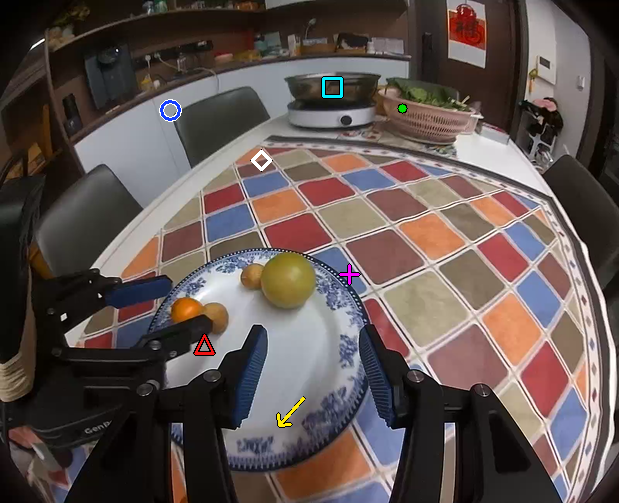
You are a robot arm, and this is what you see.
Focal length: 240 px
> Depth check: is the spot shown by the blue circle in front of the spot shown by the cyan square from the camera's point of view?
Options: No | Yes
No
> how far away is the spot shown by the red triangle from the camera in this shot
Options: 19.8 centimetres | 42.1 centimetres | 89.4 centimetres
19.8 centimetres
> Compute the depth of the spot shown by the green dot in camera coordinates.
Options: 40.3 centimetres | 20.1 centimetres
40.3 centimetres
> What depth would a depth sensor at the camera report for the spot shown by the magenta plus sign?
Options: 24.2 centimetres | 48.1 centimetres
24.2 centimetres
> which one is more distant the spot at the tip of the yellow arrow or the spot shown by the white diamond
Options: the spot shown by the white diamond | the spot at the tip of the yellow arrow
the spot shown by the white diamond
